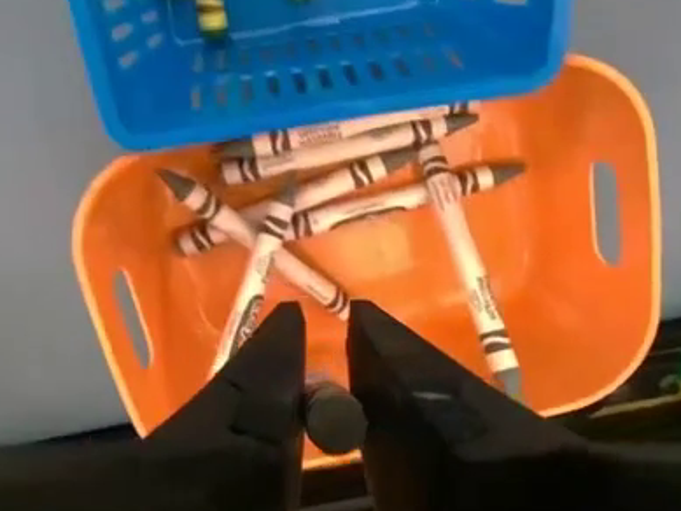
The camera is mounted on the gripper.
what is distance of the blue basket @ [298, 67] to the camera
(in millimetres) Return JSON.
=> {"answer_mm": 158}
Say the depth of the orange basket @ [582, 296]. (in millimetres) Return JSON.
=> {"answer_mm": 196}
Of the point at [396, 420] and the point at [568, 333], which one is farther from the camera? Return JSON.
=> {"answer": "point at [568, 333]"}
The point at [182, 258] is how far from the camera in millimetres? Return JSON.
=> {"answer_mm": 203}
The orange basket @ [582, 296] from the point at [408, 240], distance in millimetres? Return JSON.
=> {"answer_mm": 60}
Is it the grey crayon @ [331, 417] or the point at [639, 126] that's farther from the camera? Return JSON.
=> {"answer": "point at [639, 126]"}
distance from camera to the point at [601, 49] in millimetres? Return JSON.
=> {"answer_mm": 198}
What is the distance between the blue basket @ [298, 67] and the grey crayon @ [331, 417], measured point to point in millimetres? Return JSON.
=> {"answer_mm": 111}
